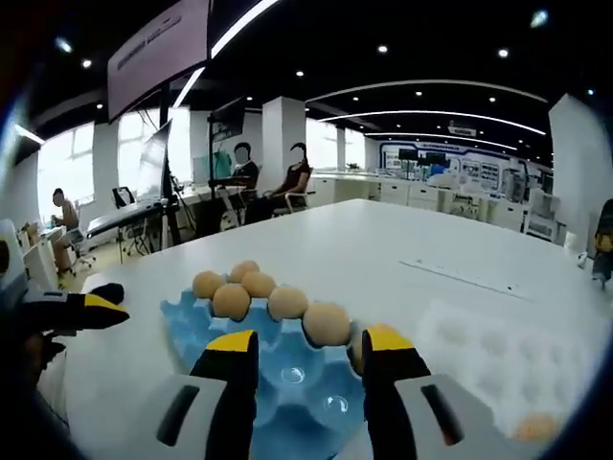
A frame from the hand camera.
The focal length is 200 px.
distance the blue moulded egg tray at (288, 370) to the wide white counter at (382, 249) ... 0.347 m
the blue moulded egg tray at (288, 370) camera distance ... 0.134 m
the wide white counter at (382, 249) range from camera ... 0.423 m
